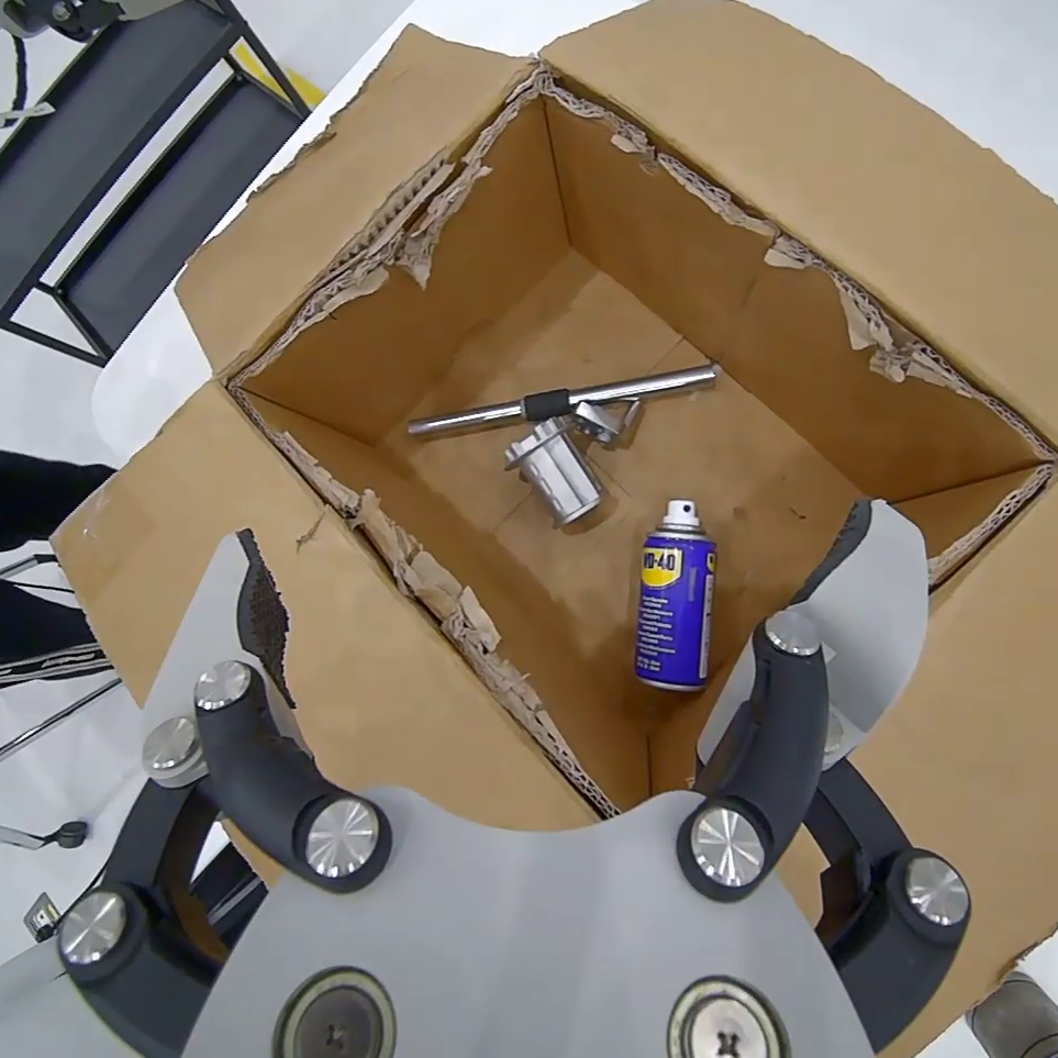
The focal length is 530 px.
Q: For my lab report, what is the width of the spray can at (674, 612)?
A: 4.5 cm
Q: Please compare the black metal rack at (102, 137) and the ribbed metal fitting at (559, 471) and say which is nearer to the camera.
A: the ribbed metal fitting
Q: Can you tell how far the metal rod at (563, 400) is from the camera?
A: 37.5 cm
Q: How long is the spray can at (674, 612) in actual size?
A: 11.5 cm
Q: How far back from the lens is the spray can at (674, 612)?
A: 31.3 cm
